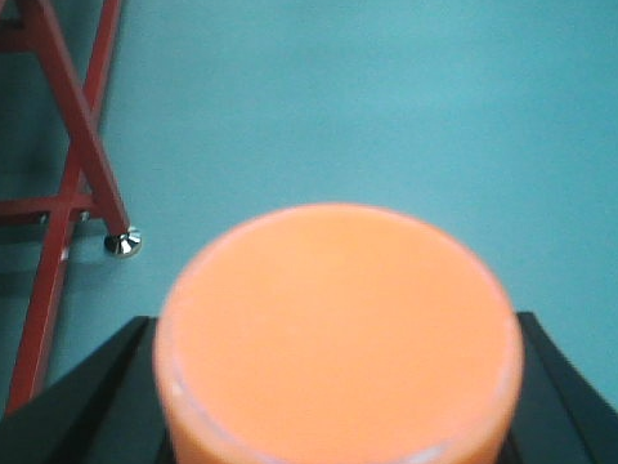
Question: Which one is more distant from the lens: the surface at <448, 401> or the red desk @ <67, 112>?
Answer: The red desk @ <67, 112>.

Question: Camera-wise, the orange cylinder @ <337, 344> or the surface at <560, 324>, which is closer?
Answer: The orange cylinder @ <337, 344>.

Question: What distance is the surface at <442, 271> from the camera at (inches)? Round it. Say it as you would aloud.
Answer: Four inches.

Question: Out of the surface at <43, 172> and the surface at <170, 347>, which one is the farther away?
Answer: The surface at <43, 172>.

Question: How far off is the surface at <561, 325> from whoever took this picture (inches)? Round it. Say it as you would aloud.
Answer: Forty-nine inches.

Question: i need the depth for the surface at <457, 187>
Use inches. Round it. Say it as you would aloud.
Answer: Fifty-nine inches.

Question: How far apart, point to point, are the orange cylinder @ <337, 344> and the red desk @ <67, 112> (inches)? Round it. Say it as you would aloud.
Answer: Forty-six inches.

